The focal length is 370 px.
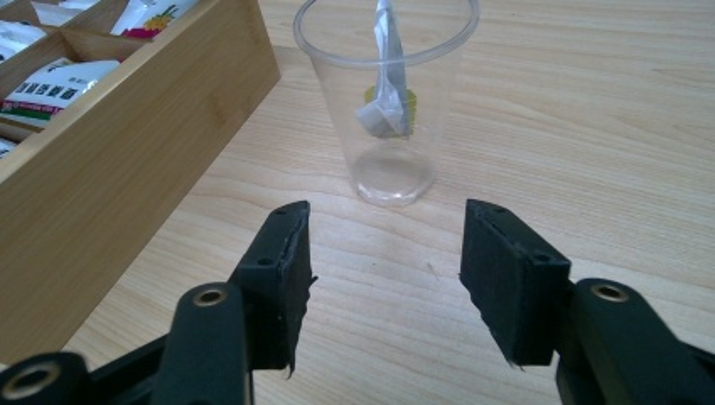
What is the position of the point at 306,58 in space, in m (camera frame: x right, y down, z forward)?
(-0.041, -0.117, 0.297)

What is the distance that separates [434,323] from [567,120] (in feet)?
0.507

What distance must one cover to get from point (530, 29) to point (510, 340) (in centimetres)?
28.7

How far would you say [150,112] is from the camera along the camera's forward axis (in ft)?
0.605

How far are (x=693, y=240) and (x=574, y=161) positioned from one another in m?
0.064

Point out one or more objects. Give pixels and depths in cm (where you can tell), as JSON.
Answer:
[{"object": "clear plastic cup", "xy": [383, 108]}, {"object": "box", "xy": [102, 184], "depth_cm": 17.0}]

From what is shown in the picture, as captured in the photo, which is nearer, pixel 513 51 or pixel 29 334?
pixel 29 334

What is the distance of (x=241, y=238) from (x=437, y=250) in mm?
103

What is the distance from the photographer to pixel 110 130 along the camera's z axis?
0.549ft

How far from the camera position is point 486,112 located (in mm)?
236

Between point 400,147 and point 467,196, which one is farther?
point 467,196

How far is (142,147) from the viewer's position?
18.5 centimetres

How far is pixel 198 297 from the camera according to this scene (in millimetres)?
65

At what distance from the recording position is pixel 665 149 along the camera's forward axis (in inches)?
8.00

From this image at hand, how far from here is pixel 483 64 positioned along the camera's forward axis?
0.266m

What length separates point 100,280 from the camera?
0.593 feet

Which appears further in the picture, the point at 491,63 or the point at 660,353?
the point at 491,63

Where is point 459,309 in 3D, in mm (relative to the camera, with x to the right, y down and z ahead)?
(46, 48, 163)
